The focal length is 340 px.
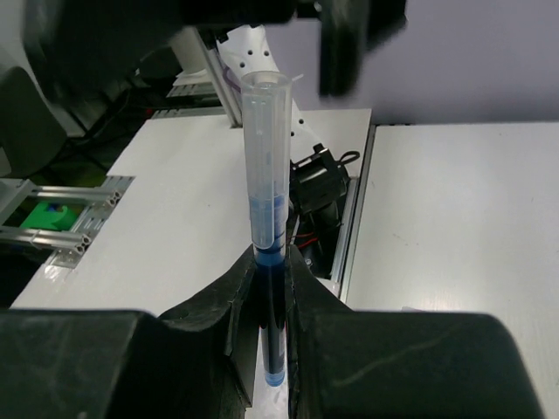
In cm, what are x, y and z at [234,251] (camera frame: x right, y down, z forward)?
(-8.9, 7.6, 58.1)

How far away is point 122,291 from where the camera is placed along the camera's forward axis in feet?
1.93

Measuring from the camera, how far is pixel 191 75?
104.7 centimetres

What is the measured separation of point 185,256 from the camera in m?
0.60

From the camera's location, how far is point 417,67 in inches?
24.60

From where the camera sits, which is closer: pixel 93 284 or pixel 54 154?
pixel 93 284

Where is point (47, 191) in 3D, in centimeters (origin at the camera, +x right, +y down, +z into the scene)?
(-56.0, -3.6, 79.3)

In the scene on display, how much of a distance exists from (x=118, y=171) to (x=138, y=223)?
0.21 m

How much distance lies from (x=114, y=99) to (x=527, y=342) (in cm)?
294.4

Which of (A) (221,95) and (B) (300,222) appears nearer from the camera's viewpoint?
(B) (300,222)

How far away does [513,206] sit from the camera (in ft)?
1.66

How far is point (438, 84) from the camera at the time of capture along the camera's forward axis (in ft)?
2.09

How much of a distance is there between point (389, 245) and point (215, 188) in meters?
0.36

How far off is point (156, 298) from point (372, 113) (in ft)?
1.81

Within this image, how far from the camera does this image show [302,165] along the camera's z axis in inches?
17.88

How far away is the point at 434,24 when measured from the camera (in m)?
0.56

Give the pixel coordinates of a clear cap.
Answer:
[267, 209]
